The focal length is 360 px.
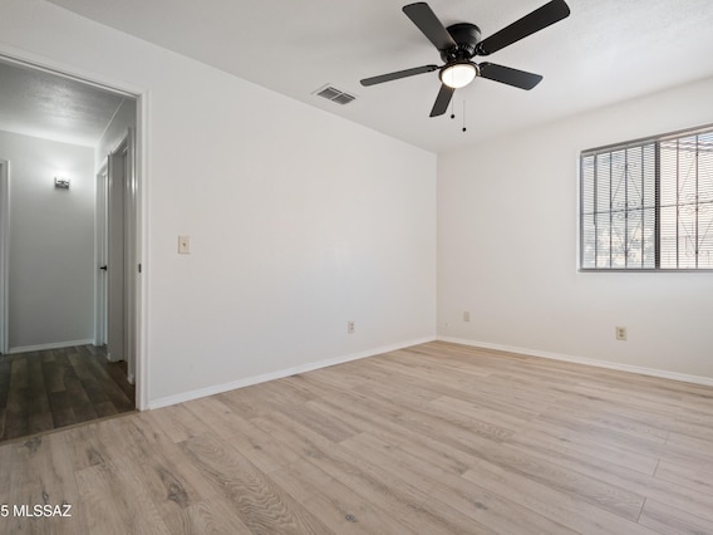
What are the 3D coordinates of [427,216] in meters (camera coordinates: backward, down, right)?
(-4.71, -0.67, 0.94)

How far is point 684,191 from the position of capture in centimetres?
306

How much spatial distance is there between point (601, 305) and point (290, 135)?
11.1ft

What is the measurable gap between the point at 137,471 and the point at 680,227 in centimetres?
430

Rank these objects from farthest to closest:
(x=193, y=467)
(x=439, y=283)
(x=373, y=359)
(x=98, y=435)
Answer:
(x=439, y=283)
(x=373, y=359)
(x=98, y=435)
(x=193, y=467)

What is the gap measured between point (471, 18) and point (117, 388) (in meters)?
3.67

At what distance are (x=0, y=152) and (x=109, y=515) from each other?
462 cm

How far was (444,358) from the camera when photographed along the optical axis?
149 inches

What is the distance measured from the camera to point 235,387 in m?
2.87

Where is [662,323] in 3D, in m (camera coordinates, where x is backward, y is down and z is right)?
(-3.08, 0.49, 2.69)

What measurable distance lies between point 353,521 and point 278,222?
2.36 meters

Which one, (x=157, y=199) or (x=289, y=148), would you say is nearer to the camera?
(x=157, y=199)

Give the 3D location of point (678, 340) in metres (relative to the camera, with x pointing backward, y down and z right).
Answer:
(-3.00, 0.63, 2.76)

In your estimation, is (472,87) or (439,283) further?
(439,283)

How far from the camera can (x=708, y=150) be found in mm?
2944

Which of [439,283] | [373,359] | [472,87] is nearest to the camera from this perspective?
[472,87]

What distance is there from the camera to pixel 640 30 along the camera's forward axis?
2.26 metres

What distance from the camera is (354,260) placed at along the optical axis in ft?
12.5

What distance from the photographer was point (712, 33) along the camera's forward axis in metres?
2.28

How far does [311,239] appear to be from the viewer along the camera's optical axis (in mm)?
3412

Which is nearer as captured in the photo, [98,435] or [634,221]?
[98,435]

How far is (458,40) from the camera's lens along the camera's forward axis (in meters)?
2.27

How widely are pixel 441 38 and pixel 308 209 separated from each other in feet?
5.93
